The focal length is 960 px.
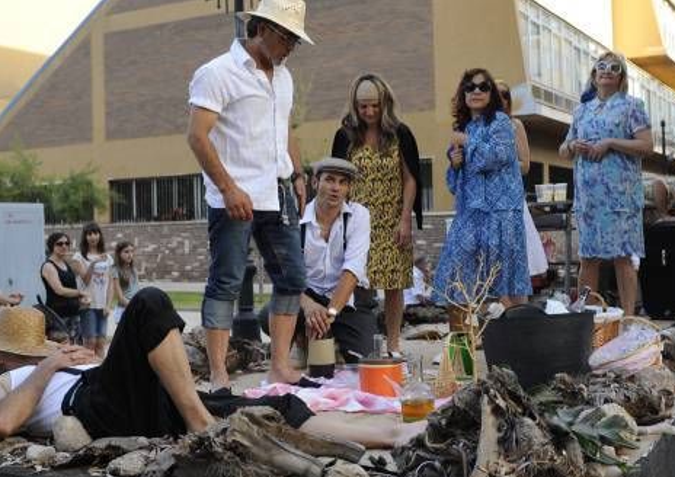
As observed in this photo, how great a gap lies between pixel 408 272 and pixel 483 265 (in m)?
0.47

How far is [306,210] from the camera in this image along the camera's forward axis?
5.81 m

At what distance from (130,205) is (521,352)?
99.0ft

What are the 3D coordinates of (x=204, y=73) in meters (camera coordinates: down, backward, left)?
(-0.76, -4.50, 0.61)

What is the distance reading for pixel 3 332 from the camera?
3.83 metres

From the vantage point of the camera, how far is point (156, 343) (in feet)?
10.9

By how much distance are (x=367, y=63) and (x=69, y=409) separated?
1003 inches

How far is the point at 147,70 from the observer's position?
106 feet

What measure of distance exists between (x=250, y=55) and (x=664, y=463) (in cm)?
275

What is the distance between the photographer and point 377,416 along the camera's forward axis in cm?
365

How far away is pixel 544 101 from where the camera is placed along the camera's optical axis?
26.1 m

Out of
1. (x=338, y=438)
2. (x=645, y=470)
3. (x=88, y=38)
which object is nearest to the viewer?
(x=645, y=470)

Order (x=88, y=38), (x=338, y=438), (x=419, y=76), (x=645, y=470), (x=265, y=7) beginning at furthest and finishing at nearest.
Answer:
(x=88, y=38) → (x=419, y=76) → (x=265, y=7) → (x=338, y=438) → (x=645, y=470)

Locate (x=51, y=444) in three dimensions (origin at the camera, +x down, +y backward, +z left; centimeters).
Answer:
(72, -339, 100)

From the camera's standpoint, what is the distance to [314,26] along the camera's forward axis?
1162 inches

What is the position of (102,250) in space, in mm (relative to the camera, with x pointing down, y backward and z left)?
(145, -11097, 2676)

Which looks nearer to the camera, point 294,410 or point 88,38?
point 294,410

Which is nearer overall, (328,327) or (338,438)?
(338,438)

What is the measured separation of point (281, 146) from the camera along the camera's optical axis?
481cm

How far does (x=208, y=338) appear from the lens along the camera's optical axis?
4525 mm

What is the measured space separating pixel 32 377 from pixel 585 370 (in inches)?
85.0

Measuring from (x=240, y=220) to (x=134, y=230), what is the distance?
2790 centimetres

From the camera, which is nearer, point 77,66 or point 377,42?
point 377,42
